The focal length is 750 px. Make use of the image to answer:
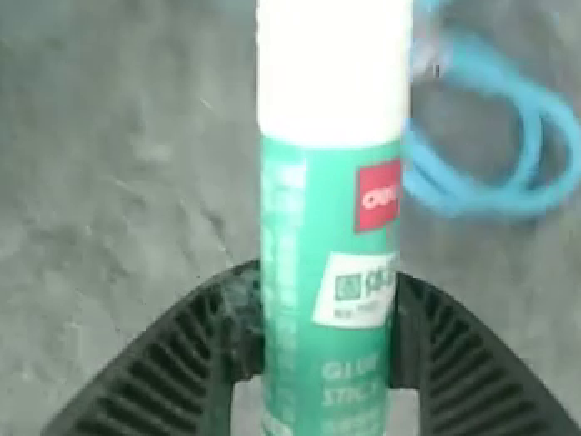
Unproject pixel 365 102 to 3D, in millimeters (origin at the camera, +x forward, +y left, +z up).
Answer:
(104, -10, 16)

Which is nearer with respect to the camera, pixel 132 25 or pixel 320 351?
pixel 320 351

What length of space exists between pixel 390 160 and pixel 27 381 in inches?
6.55

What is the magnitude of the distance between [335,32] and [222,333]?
0.159ft

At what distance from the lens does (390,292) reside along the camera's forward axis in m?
0.119

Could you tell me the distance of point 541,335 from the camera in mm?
231

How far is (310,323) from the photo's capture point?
0.380ft

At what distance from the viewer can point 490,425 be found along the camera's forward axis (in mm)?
96

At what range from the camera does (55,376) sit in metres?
0.236

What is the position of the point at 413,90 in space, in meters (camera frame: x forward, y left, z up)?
(0.220, -0.037, 0.038)

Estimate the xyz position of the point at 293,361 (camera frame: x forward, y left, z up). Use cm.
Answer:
(11.9, -0.1, -2.2)

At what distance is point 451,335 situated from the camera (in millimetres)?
116

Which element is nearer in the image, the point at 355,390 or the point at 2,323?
the point at 355,390

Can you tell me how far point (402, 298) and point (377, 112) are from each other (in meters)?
0.036

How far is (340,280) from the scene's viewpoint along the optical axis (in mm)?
113

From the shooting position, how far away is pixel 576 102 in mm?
220

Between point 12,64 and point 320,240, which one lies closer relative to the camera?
point 320,240

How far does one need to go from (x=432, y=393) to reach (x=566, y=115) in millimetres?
142

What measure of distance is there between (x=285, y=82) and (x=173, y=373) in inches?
1.70

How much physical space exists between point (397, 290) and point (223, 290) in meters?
0.029

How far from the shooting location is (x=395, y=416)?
23.5cm
